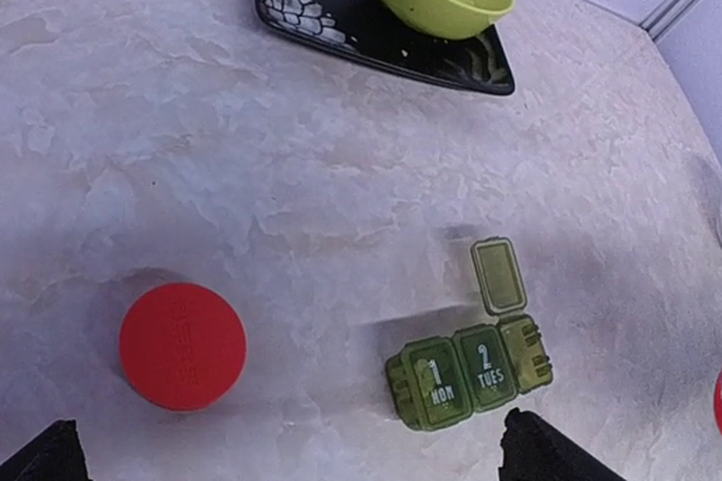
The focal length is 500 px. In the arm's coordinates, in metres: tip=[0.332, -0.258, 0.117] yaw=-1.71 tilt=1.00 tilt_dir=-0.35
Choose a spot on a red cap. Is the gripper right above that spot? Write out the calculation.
Red cap: pixel (181, 331)
Spot straight below the gripper: (210, 454)
Offset right in the image: about -0.016 m
Offset up in the image: about 0.047 m
Image right, in the arm's axes = (cos(yaw), sin(yaw)) = (cos(-1.71), sin(-1.71)) = (-0.139, -0.990)
Image up, in the arm's axes = (-sin(yaw), cos(yaw)) = (0.990, -0.139)
Move = offset right * image right + offset up * image up = -0.016 * (-0.139, -0.990) + 0.047 * (0.990, -0.139) = (0.049, 0.009) m
Target = tip + move = (0.332, -0.258) + (0.049, 0.009) = (0.381, -0.249) m
Distance to move = sqrt(0.049^2 + 0.009^2) = 0.050 m
Lined up (within 0.02 m)? 0.050 >= 0.02, so no
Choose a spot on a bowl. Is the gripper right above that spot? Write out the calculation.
Bowl: pixel (456, 4)
Spot straight below the gripper: (210, 454)
Offset right in the image: about 0.128 m
Offset up in the image: about 0.247 m
Image right, in the arm's axes = (cos(yaw), sin(yaw)) = (cos(-1.71), sin(-1.71)) = (-0.139, -0.990)
Image up, in the arm's axes = (-sin(yaw), cos(yaw)) = (0.990, -0.139)
Move = offset right * image right + offset up * image up = 0.128 * (-0.139, -0.990) + 0.247 * (0.990, -0.139) = (0.227, -0.161) m
Target = tip + move = (0.332, -0.258) + (0.227, -0.161) = (0.559, -0.419) m
Distance to move = sqrt(0.227^2 + (-0.161)^2) = 0.278 m
Lined up (within 0.02 m)? 0.278 >= 0.02, so no
